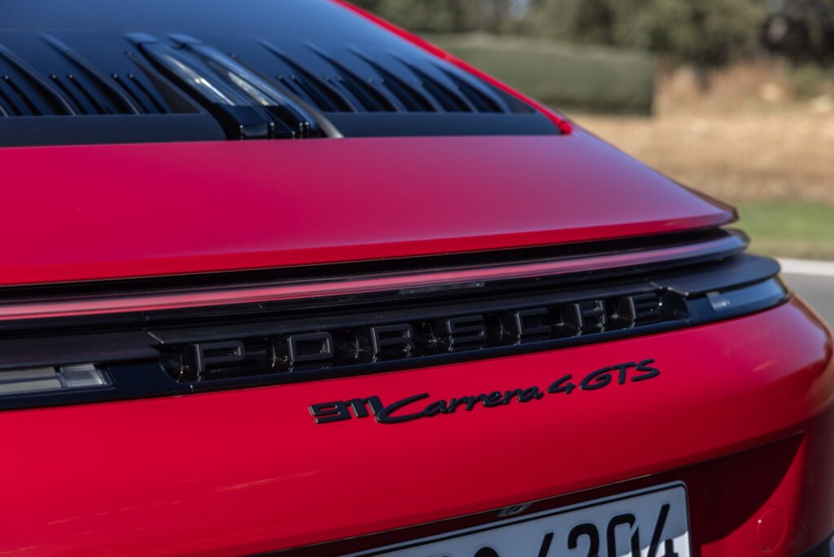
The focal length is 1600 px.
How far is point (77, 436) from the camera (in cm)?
146.0
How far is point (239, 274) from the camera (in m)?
1.571
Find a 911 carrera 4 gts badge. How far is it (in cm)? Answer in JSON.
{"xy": [485, 398], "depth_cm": 159.7}
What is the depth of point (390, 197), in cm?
169.3
